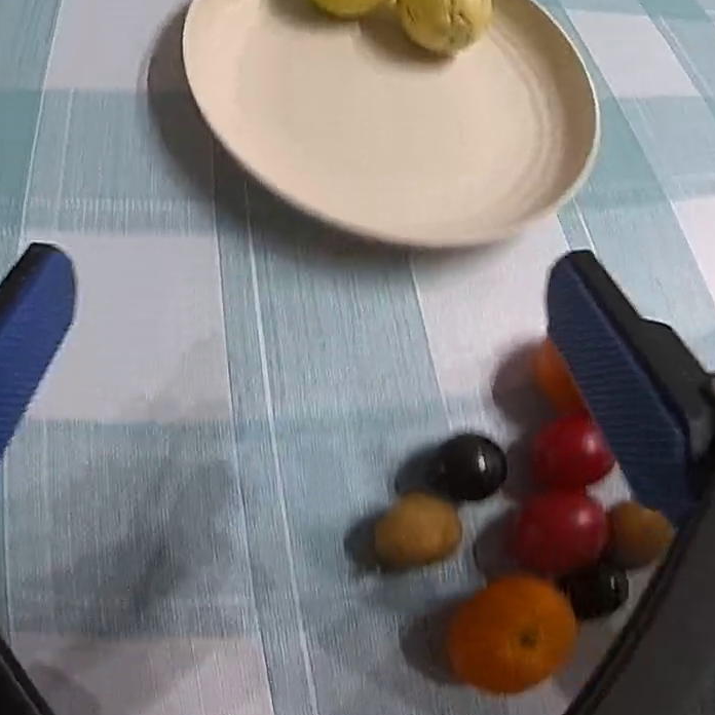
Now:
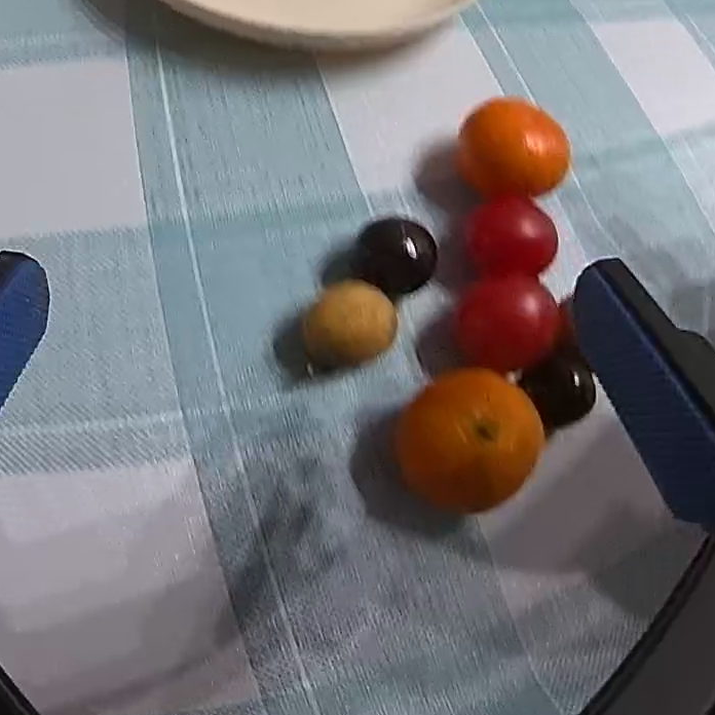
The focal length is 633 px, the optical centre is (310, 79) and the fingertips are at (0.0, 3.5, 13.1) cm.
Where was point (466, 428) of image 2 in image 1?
[510, 627]
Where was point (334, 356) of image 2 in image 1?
[400, 557]
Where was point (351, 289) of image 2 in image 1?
[423, 498]
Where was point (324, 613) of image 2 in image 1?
out of view
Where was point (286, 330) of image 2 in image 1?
[357, 530]
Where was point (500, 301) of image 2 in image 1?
[557, 513]
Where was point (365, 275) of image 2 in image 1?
[437, 487]
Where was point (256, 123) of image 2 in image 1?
[343, 320]
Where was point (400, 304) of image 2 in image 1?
[466, 512]
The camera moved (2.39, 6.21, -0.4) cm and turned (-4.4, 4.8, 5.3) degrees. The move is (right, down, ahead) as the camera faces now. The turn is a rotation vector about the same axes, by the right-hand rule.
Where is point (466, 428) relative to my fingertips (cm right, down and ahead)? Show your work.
In image 1: (510, 627)
Lens distortion: too large to triangulate
Estimated depth: about 15.7 cm
Right of the camera: about 4.4 cm
Down from the camera: about 10.0 cm
Offset = (right, down, depth) - fingertips = (4.4, 10.0, 15.7) - (0.0, 3.5, 13.1) = (4.4, 6.5, 2.6) cm
Between the fingers? no
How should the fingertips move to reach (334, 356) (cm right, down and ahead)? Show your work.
In image 1: (400, 557)
Lens distortion: too large to triangulate
Estimated depth: about 18.9 cm
Right of the camera: about 0.8 cm
Down from the camera: about 8.9 cm
Offset = (right, down, depth) - fingertips = (0.8, 8.9, 18.9) - (0.0, 3.5, 13.1) = (0.8, 5.4, 5.8) cm
Between the fingers? no
